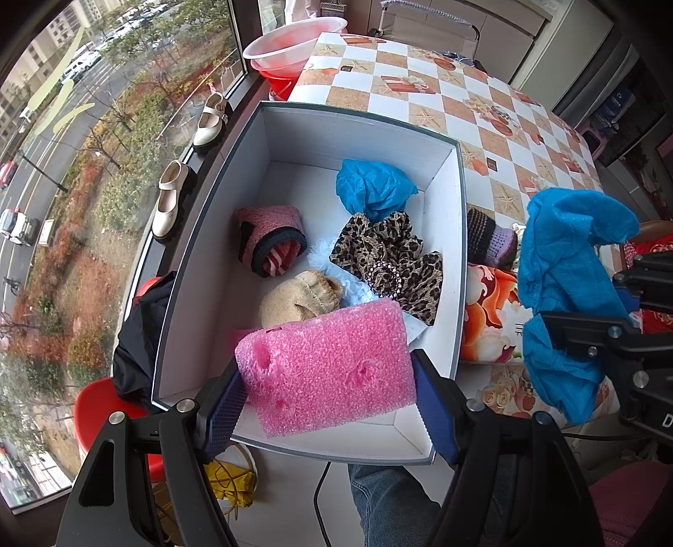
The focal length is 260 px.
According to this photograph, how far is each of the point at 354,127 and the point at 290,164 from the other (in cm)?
10.3

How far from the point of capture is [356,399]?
97mm

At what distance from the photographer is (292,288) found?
0.714ft

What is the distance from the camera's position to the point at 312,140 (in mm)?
251

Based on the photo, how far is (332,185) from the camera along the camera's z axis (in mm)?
289

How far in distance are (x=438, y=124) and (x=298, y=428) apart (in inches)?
17.26

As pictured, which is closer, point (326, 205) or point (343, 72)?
point (326, 205)

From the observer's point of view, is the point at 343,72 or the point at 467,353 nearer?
the point at 467,353

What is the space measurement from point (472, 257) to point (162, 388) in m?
0.323

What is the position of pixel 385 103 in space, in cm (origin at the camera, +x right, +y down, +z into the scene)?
(8.8, -29.4, 33.2)

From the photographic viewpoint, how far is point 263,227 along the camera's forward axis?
225mm

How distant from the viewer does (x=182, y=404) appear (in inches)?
2.75

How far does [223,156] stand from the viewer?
81.4 centimetres

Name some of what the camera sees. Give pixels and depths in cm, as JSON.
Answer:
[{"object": "pink foam block", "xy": [327, 370], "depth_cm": 9.7}, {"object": "open grey-rimmed white cardboard box", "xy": [458, 236], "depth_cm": 18.9}]

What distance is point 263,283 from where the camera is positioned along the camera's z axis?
0.259 m

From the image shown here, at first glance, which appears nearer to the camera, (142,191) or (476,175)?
(476,175)

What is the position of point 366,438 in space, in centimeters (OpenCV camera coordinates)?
(3.0, 12.4, 18.6)

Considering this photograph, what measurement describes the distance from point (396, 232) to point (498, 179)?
240mm
